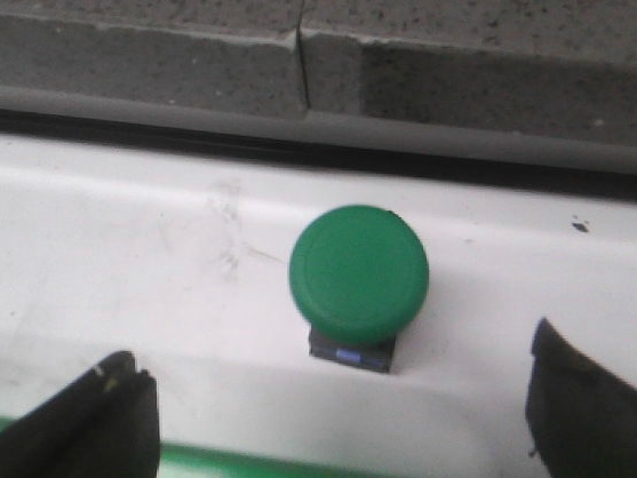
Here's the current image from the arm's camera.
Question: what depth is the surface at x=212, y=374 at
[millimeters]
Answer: Around 217 millimeters.

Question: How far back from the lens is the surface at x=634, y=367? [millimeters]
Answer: Around 215 millimeters.

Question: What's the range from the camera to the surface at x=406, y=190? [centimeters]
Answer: Approximately 24.7 centimeters.

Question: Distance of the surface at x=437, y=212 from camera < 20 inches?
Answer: yes

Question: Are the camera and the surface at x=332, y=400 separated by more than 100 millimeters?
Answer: yes

